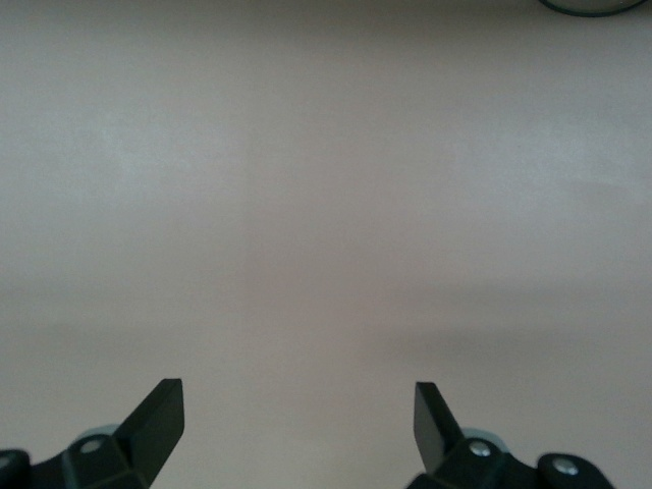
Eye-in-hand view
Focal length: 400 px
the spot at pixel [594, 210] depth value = 568 mm
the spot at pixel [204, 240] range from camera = 561 mm
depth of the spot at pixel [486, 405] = 593 mm
